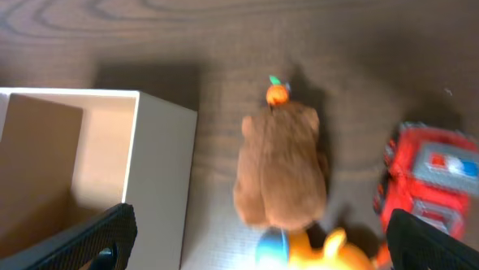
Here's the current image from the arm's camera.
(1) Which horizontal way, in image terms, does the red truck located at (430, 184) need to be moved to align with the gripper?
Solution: left
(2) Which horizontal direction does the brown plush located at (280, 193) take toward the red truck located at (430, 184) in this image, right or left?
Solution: right
